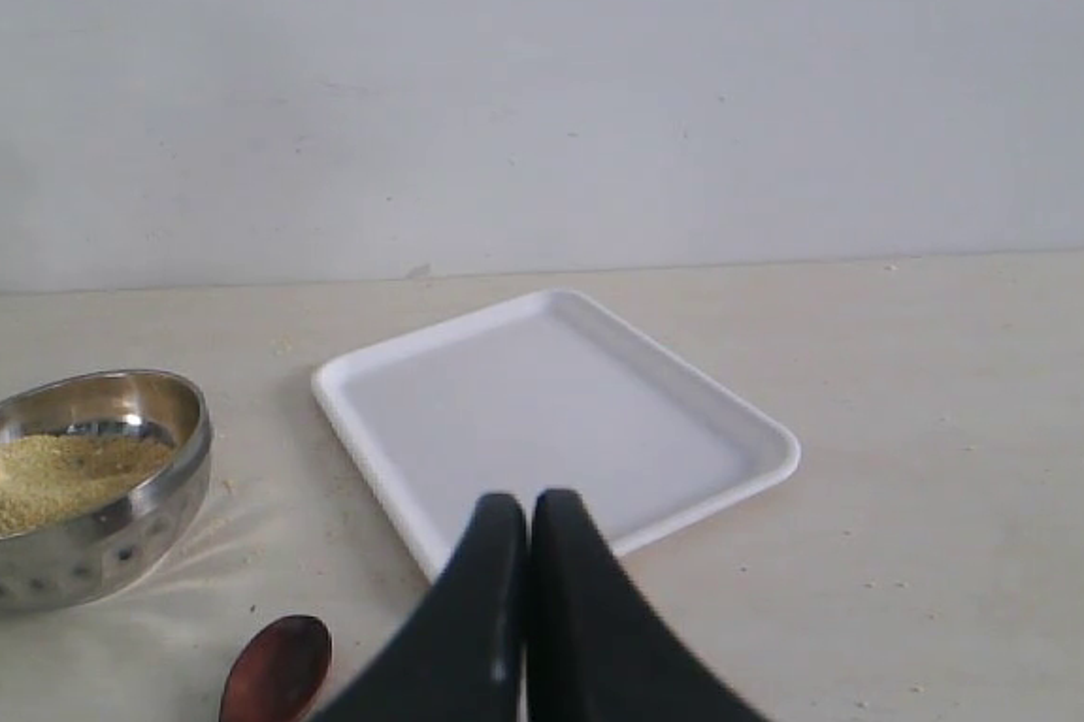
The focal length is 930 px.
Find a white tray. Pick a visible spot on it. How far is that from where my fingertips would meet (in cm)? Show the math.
Where the fingertips would meet: pixel (528, 555), depth: about 12.0 cm
White tray: pixel (530, 394), depth: about 55.2 cm
Ahead = object depth - fingertip depth = 55.2 - 12.0 = 43.2 cm
Right of the fingertips: about -0.1 cm
Down from the fingertips: about 1.9 cm
Total distance = sqrt(ahead^2 + right^2 + down^2) = sqrt(43.2^2 + (-0.1)^2 + 1.9^2) = 43.2 cm
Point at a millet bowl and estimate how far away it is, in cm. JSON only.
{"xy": [74, 560], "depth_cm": 40.0}
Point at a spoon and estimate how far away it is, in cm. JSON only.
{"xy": [276, 679], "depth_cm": 37.4}
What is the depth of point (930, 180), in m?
0.626
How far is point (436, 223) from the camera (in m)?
0.702
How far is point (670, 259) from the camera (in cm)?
68.6
